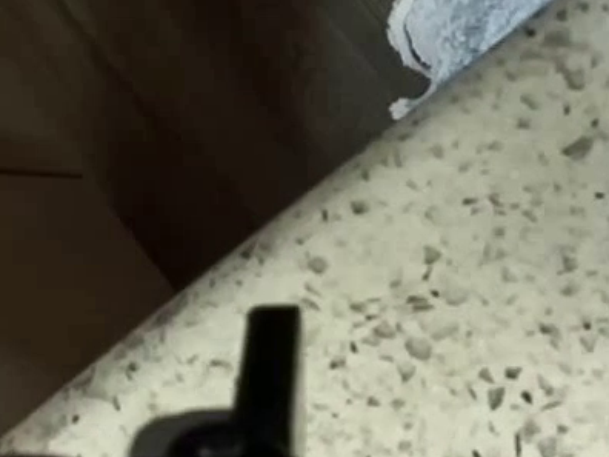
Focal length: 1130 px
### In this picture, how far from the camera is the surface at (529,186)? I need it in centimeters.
20

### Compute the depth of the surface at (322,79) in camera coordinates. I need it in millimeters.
1064

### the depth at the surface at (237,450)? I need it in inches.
5

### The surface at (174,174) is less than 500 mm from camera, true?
No.

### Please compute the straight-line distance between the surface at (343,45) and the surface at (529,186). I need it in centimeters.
87

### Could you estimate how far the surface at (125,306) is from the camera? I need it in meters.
0.83

